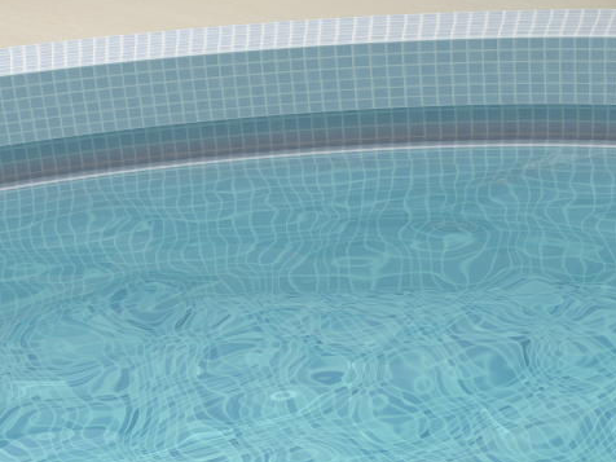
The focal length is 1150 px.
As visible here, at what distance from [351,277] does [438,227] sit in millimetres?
340

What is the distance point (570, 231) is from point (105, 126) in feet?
4.58

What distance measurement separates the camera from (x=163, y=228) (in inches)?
118

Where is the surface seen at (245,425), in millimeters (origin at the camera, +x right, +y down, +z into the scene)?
(-110, 345, 2080)

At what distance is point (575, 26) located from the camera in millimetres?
3280

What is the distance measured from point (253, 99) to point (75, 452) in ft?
5.07

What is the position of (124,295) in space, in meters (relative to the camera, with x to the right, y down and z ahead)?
(-0.41, 0.14, 2.63)

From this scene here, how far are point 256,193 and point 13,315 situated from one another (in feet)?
2.69

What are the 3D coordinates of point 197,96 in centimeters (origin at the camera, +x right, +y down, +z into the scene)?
(-32, -39, 336)

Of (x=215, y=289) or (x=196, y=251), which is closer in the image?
(x=215, y=289)

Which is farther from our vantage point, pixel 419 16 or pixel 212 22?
pixel 212 22

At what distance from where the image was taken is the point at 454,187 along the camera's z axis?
10.1 feet

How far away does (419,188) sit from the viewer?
3106 millimetres

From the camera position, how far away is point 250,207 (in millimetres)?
3080

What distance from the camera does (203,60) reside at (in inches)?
131

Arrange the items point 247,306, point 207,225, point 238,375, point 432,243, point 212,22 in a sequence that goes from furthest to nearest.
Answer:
point 212,22 > point 207,225 > point 432,243 > point 247,306 > point 238,375

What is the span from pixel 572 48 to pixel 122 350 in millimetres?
1582

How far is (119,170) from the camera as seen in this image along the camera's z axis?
11.3 ft

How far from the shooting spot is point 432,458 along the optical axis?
1.92 m

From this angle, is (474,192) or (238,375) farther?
(474,192)

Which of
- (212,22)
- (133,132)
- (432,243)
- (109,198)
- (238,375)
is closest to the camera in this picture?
(238,375)

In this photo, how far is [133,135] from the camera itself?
3487 mm

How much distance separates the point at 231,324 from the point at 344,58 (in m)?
1.14
